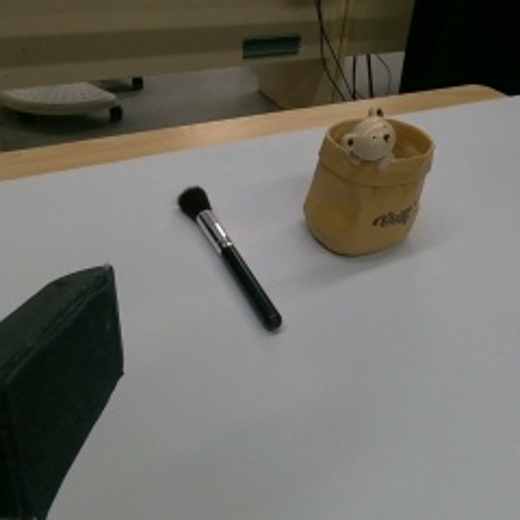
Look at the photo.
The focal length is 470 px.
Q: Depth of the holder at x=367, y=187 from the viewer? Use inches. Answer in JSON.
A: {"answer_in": 12}
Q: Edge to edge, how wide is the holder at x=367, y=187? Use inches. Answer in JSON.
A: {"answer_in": 3}
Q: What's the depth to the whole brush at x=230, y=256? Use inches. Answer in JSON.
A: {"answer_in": 13}
